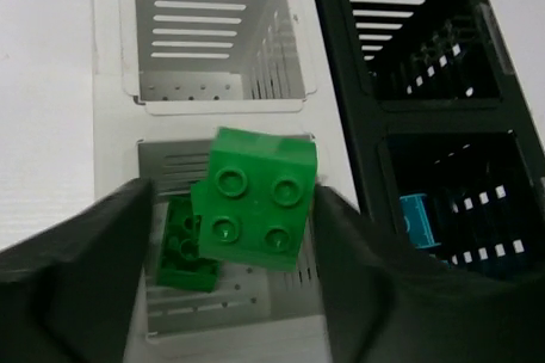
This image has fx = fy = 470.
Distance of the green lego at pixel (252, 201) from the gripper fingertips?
1.1 cm
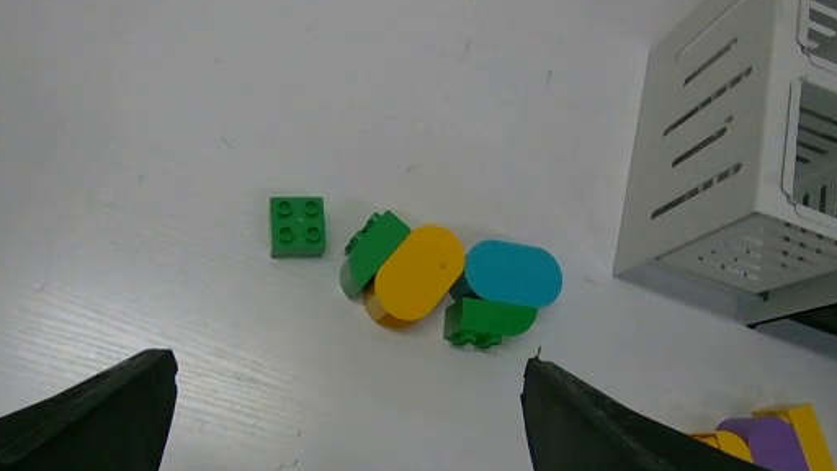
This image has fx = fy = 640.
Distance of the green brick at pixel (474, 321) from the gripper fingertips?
23.4 cm
